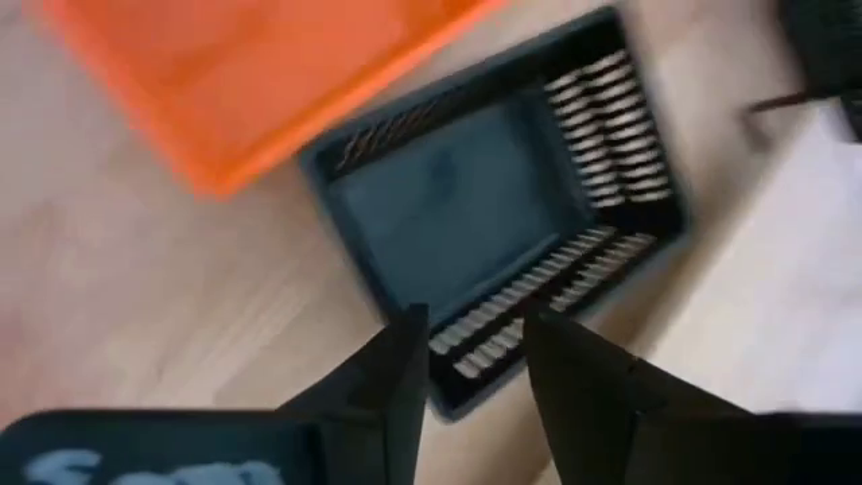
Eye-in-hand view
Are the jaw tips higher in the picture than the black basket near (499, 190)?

no

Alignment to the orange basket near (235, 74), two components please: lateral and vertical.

left 86 millimeters, up 59 millimeters

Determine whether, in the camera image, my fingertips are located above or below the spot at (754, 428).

above

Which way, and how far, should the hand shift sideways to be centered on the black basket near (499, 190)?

right 22 millimeters

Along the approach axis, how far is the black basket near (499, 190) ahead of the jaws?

118 millimeters

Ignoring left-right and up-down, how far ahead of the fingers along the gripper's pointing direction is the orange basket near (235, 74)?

82 millimeters

